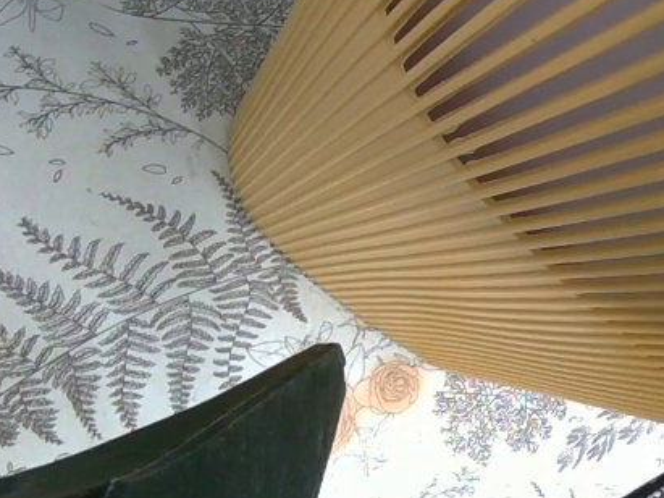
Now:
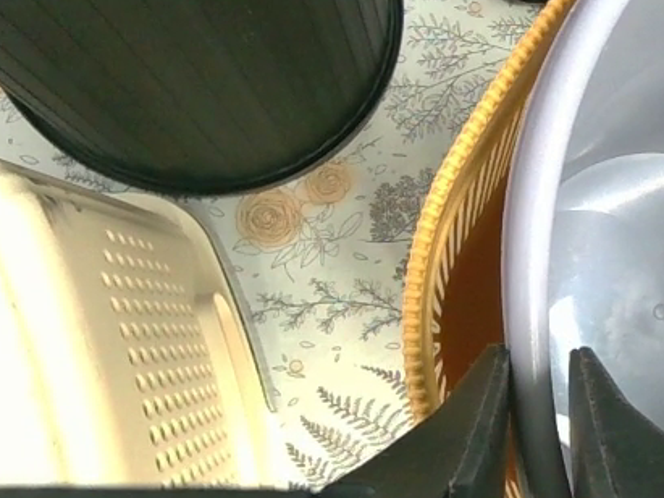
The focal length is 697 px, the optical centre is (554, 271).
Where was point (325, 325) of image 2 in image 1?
[36, 124]
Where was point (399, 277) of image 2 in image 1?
[167, 72]
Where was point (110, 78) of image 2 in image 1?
out of view
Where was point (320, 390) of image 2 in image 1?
[24, 224]
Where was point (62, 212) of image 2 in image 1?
out of view
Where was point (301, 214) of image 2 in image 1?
out of view
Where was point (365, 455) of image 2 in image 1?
[105, 326]
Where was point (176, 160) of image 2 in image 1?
out of view
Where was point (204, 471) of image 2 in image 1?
out of view
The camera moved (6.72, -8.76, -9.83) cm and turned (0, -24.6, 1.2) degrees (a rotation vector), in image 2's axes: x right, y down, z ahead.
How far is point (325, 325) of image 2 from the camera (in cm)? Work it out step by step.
In image 1: (36, 124)
Lens distortion: too large to triangulate
Estimated depth ≈ 42.5 cm
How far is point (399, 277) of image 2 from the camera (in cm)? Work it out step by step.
In image 1: (167, 72)
Lens distortion: small
With the camera's turn undone = (167, 72) rotated by (0, 24.6, -1.2) degrees = (496, 101)
Parallax in y = 101 - 277 = -176 px
Pixels from centre = 101 - 271 = -170 px
Depth = (focal length * move down - pixels from centre * move ahead) / parallax = (697 * (-8.76) - (-170) * (-9.83)) / (-176) = (-6105.72 - 1671.1) / (-176) = -7776.82 / (-176) = 44.2 cm
